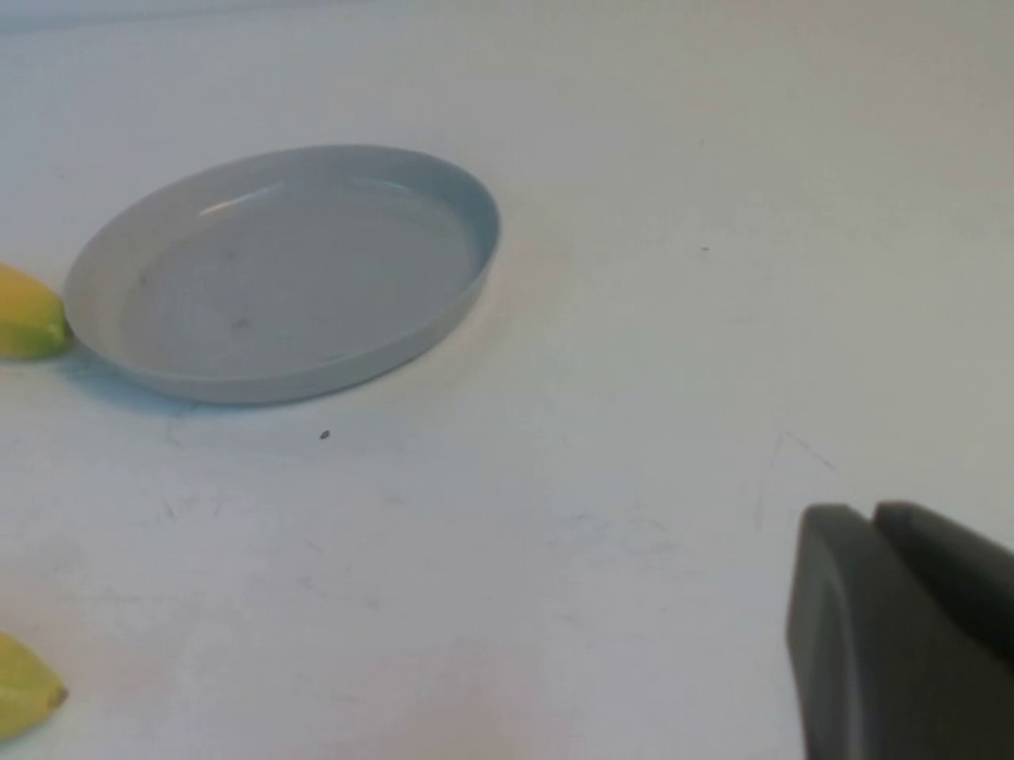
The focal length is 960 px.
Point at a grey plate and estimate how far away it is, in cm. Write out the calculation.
Location: (285, 269)
Edge pixels: (71, 330), (500, 222)
Apparent size = sqrt((500 - 71)**2 + (330 - 222)**2) = 442 px
True size ~ 18.5 cm
Distance = focal length * true size / apparent size = 960 * 18.5 / 442 = 40.2 cm
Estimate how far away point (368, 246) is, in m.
0.45
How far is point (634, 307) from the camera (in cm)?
39.5
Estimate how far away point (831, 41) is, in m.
0.58
